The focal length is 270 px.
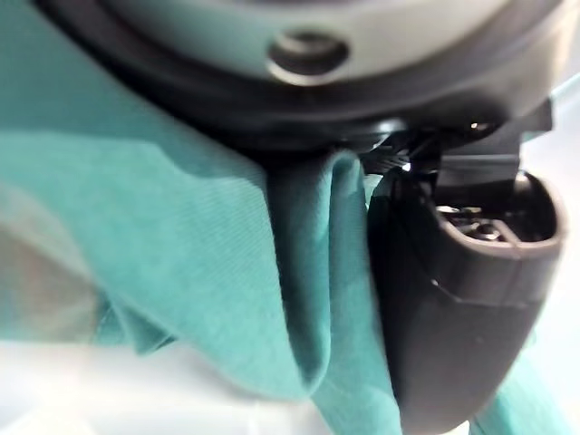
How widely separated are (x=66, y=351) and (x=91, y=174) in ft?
0.159

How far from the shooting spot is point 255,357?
2.39 inches

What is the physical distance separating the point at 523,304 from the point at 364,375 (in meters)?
0.038

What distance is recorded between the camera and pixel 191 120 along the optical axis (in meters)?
0.053

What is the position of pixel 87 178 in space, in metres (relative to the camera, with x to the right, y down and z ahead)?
(-0.035, -0.009, 0.044)

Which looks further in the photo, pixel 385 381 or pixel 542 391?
pixel 542 391

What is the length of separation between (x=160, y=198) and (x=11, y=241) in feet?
0.116

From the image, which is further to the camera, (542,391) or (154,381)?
(542,391)

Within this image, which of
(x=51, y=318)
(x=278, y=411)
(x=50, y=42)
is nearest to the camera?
(x=50, y=42)

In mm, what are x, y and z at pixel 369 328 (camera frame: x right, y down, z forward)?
(17, 24, 66)

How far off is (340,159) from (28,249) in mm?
68

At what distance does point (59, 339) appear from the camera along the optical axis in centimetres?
6.3

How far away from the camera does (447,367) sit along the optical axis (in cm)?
6.3

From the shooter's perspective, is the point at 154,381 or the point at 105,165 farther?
the point at 154,381

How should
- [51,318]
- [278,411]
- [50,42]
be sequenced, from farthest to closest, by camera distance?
[278,411] → [51,318] → [50,42]

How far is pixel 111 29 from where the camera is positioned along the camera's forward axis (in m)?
0.039

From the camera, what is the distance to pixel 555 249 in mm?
49

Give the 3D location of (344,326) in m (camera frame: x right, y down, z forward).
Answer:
(0.010, 0.023, 0.065)

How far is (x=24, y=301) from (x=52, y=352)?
14mm

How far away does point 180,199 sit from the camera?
1.96 inches

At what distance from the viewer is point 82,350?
68 mm

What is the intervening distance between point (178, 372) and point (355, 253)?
0.060 metres

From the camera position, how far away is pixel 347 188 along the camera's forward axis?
0.209ft
